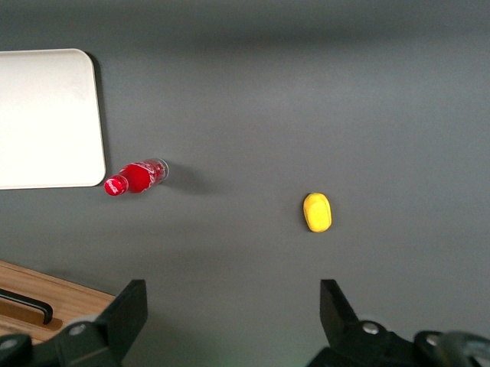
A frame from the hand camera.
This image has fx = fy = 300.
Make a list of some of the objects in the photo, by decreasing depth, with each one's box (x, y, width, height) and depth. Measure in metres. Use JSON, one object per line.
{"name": "white tray", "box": [0, 49, 106, 141], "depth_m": 0.593}
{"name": "yellow oval object", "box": [303, 193, 29, 39], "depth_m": 0.568}
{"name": "red soda bottle", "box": [104, 158, 64, 38], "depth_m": 0.463}

